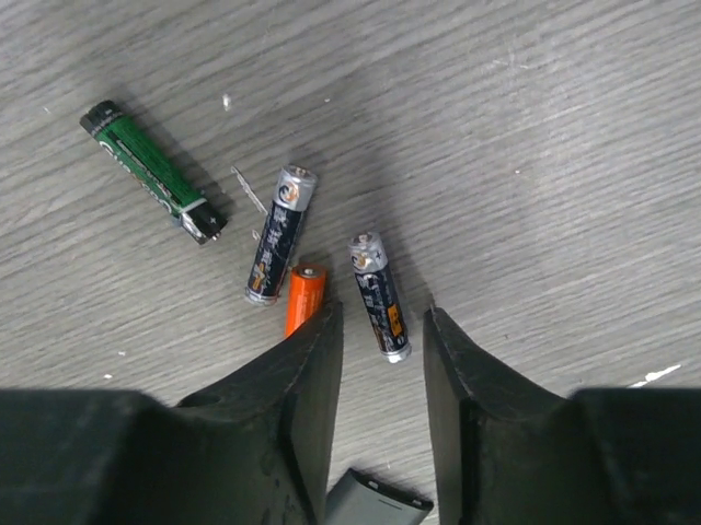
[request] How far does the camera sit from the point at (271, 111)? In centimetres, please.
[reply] 12.8 cm
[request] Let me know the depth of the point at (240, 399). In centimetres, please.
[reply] 7.6 cm
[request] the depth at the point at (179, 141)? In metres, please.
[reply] 0.133 m
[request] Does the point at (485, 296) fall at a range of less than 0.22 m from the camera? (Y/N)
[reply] Y
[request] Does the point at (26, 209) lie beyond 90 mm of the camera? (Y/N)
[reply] Y
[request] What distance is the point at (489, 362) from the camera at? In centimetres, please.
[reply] 9.6 cm
